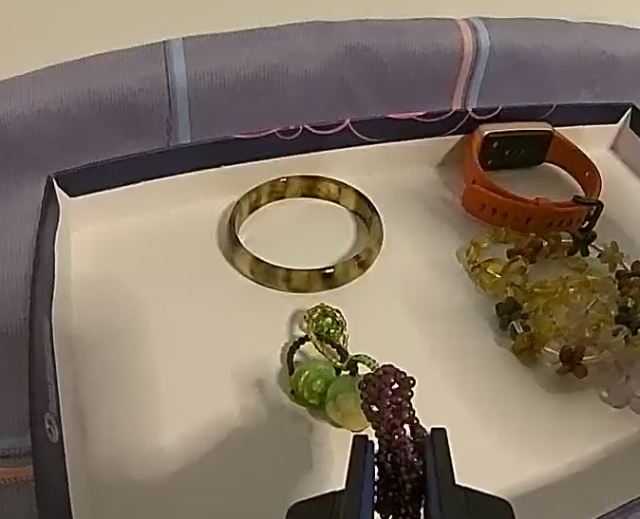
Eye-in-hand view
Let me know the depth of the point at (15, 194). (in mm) Approx. 266 millimeters.
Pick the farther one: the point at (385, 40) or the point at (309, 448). The point at (385, 40).
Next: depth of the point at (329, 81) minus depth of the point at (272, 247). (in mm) Approx. 76 millimeters.
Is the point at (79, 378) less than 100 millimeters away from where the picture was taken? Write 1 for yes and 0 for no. 0
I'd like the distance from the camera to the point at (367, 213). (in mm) Approx. 239 millimeters.
